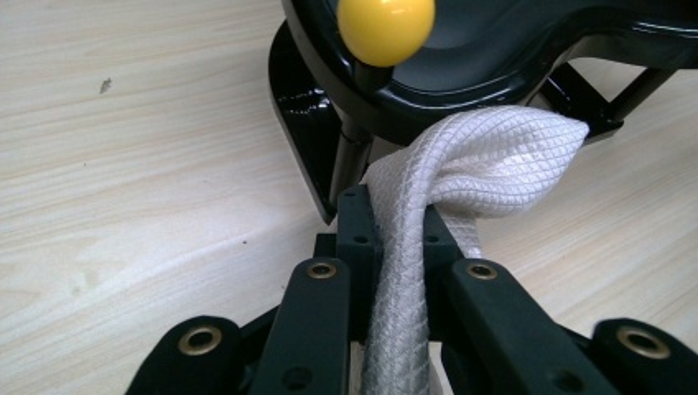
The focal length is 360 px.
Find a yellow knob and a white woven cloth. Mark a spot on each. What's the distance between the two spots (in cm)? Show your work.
Yellow knob: pixel (384, 25), depth ≈ 10.2 cm
White woven cloth: pixel (488, 160), depth ≈ 11.5 cm
Gap across the image ≈ 5.1 cm
Depth gap = 11.5 - 10.2 = 1.3 cm
Distance = √(gap across the image² + depth gap²) = √(5.1² + 1.3²) = 5.3 cm
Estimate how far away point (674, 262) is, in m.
0.247
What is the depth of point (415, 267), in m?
0.081
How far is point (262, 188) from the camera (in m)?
0.234
